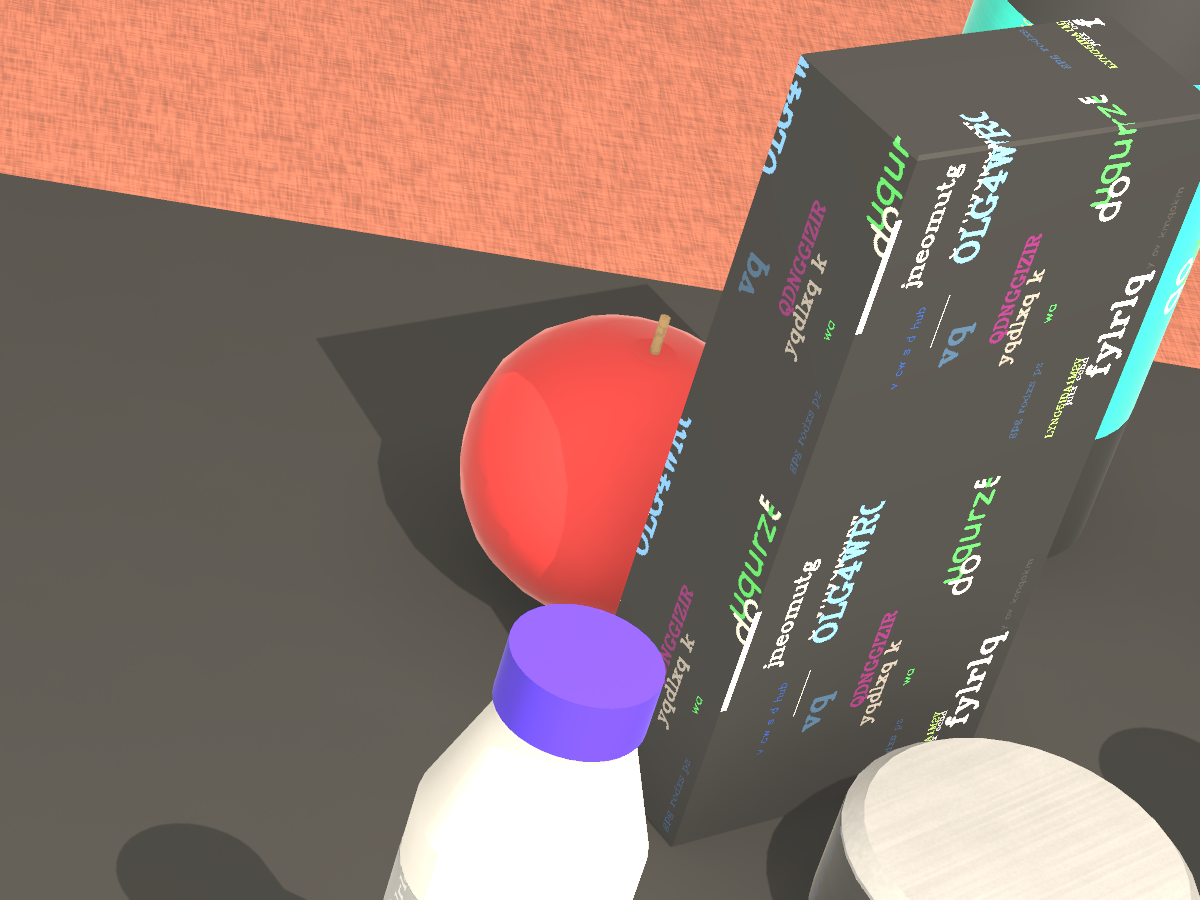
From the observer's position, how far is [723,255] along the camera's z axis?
9.271 ft

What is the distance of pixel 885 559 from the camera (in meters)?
0.87

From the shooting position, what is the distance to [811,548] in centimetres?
85.2

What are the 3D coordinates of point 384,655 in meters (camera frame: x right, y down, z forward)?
(-0.051, 0.049, 0.925)

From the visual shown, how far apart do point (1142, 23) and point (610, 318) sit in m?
0.15

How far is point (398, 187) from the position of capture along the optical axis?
2.79m

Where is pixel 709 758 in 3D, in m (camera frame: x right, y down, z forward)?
(0.025, 0.070, 0.880)

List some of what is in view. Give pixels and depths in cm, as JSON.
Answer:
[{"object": "box", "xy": [898, 402], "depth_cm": 83.7}]

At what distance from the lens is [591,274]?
1.09 metres

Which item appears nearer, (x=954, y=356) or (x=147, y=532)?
(x=954, y=356)

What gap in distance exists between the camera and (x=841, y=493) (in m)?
0.85

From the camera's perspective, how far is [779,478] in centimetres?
84.1

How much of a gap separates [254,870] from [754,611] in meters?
0.12

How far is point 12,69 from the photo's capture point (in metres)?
2.78

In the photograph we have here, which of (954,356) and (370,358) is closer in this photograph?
(954,356)

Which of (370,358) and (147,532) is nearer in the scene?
(147,532)

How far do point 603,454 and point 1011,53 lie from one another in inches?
5.70
